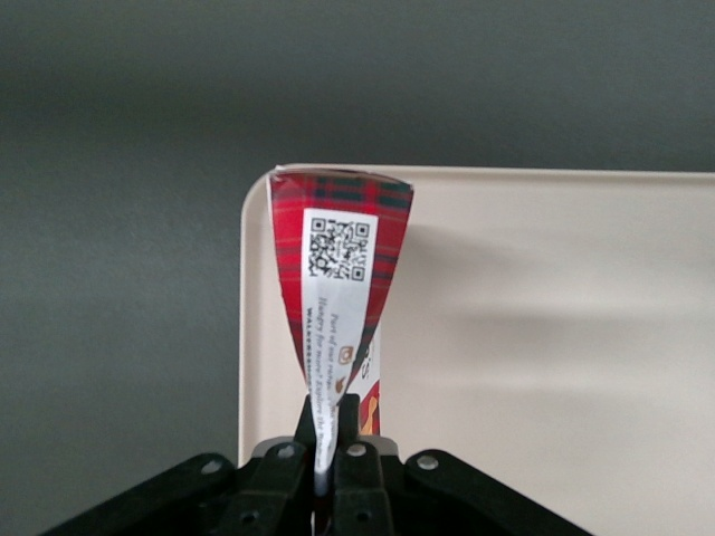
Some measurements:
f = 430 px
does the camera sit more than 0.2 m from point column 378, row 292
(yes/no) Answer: no
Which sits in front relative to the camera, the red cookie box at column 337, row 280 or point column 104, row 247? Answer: the red cookie box at column 337, row 280
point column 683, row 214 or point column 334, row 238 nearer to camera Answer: point column 334, row 238
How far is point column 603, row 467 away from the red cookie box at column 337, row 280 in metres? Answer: about 0.259 m
